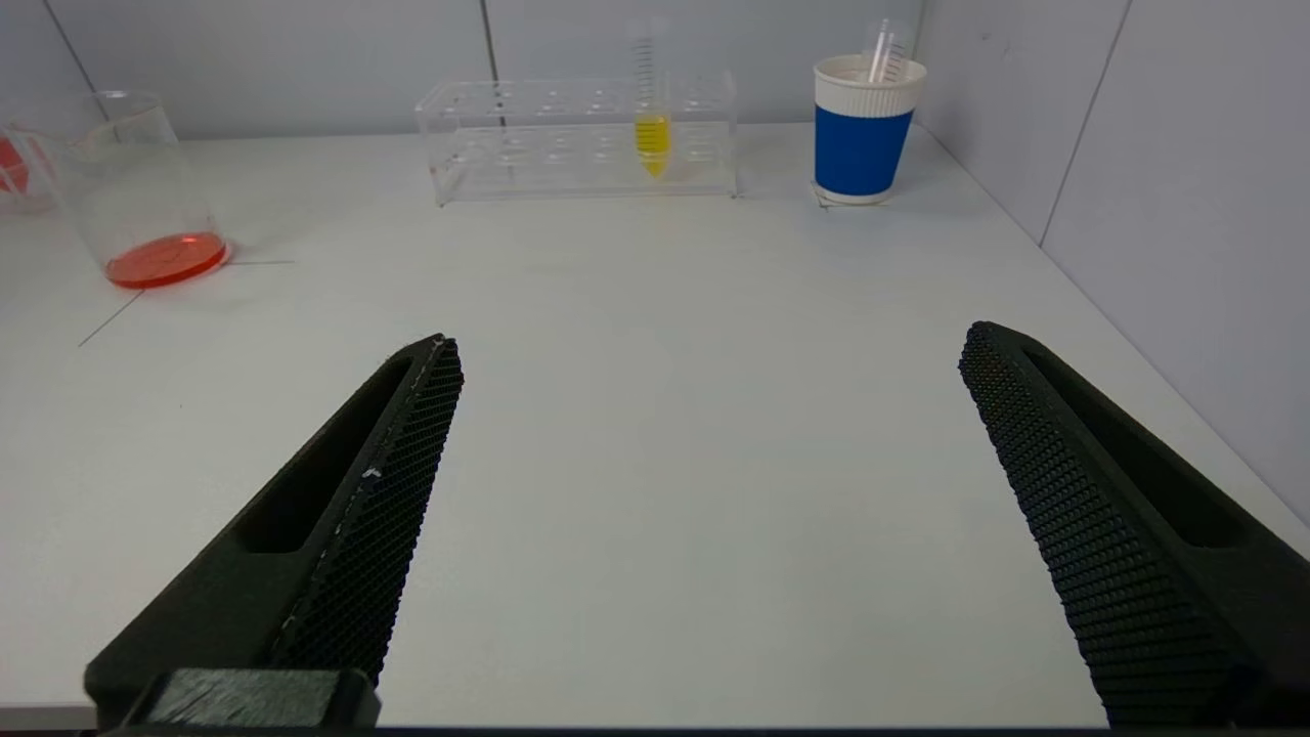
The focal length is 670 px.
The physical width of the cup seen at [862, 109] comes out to 6 cm.
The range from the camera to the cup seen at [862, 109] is 45 cm.
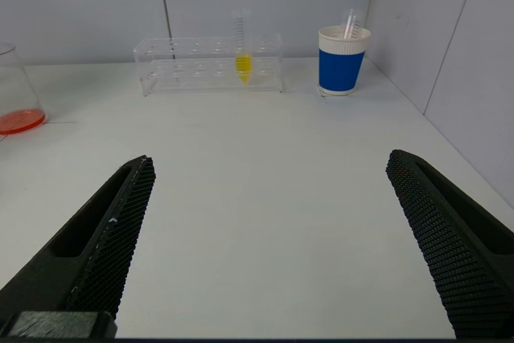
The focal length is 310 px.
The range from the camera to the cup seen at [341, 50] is 45 cm.
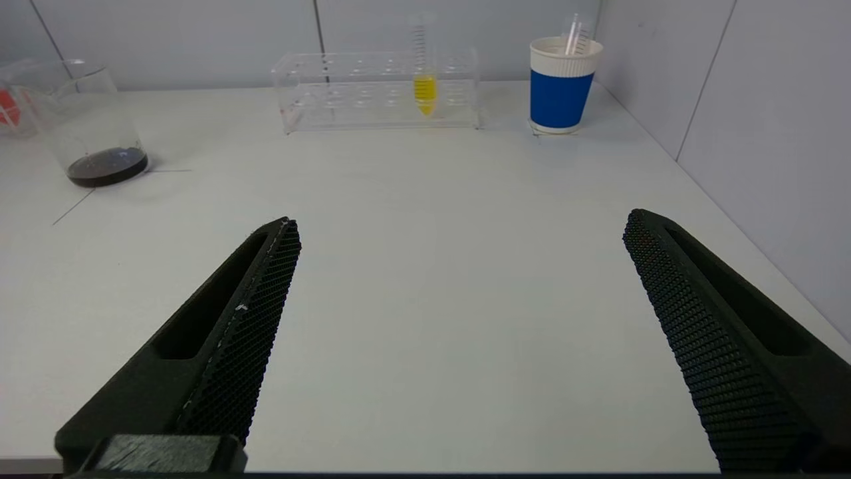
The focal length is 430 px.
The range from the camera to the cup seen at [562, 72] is 45 cm.
